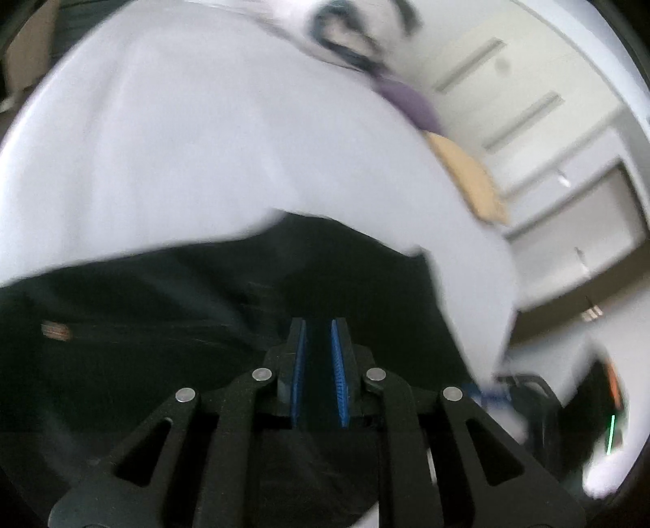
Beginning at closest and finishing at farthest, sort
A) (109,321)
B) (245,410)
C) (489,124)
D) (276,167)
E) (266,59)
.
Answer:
(245,410), (109,321), (276,167), (266,59), (489,124)

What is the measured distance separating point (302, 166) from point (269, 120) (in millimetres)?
126

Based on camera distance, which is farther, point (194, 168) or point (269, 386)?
point (194, 168)

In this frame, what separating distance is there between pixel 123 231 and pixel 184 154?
0.462ft

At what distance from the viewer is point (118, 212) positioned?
20.3 centimetres

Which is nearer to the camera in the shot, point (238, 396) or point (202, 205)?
point (238, 396)

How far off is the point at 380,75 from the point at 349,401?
57.29 inches

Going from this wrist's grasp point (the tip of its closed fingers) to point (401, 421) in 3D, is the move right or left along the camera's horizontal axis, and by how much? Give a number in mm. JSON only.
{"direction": "right", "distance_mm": 23}

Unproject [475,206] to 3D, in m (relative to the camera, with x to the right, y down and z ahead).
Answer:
(0.589, -0.220, 0.803)

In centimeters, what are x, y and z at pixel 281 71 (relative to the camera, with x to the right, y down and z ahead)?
(-11.2, -55.0, 55.5)

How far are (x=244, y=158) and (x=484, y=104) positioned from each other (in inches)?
99.19

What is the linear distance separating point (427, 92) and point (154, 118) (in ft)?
8.92

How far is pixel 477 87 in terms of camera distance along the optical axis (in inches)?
63.63

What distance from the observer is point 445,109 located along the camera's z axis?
1.93 metres

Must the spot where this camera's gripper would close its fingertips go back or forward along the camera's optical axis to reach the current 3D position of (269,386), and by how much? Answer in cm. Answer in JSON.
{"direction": "back", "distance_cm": 5.5}

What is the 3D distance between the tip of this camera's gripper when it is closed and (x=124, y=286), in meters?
0.17

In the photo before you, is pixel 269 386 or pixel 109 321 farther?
pixel 109 321

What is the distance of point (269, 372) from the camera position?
81 millimetres

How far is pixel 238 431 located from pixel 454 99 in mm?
2799

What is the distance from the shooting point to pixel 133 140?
0.24 metres

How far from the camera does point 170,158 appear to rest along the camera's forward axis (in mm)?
264

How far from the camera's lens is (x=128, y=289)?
0.555ft

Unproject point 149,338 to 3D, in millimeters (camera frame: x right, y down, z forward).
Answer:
(-140, 61, 163)

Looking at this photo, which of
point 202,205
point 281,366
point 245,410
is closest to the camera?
point 245,410

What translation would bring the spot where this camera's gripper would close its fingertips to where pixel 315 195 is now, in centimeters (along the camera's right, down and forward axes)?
(-0.7, -14.5, 26.3)

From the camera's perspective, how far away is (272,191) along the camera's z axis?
0.34 metres

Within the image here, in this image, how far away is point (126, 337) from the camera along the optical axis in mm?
152
